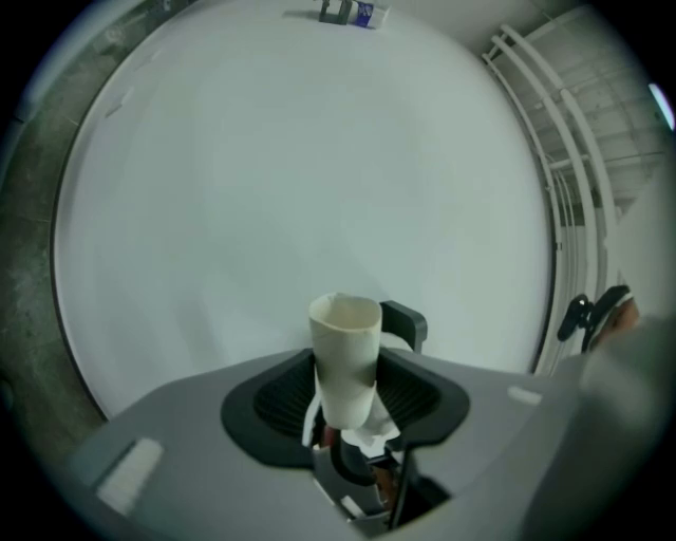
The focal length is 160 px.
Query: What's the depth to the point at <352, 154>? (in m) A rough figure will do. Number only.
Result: 0.24
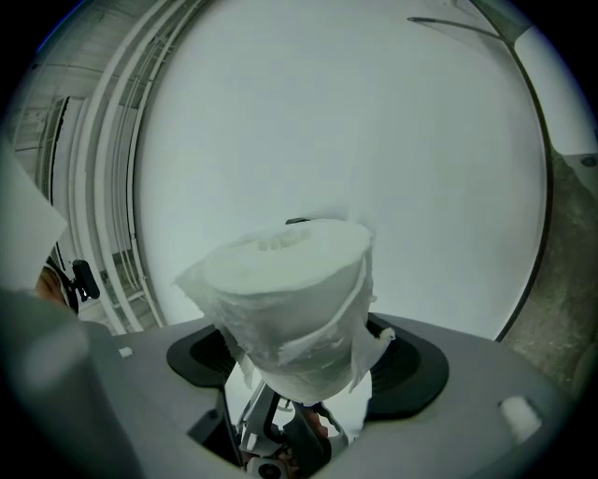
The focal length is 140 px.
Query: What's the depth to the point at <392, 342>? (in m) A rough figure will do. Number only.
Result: 0.06
